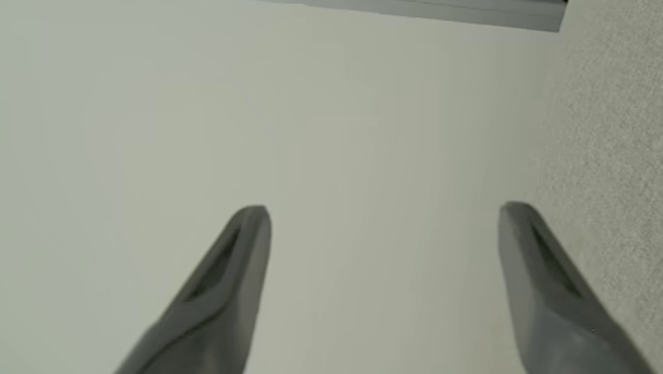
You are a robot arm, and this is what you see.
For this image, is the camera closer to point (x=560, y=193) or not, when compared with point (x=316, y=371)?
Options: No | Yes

Yes

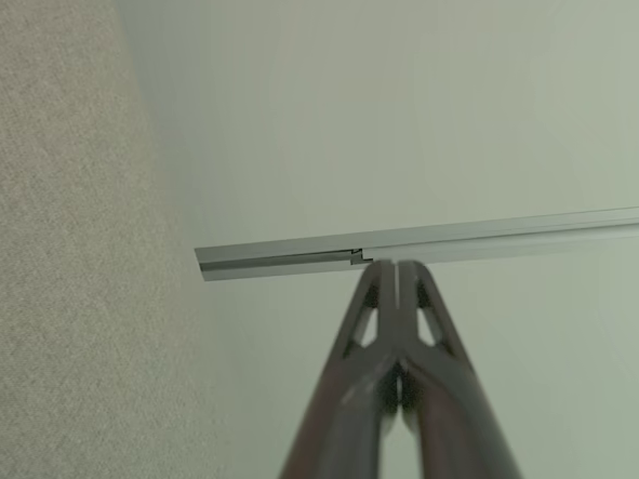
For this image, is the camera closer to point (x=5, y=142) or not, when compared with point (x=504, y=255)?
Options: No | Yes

Yes

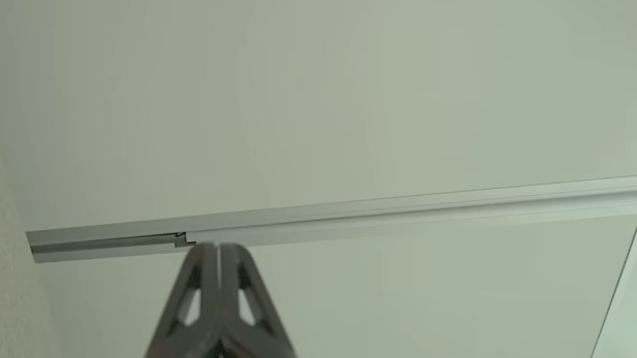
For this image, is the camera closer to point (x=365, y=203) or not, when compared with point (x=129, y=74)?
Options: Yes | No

No

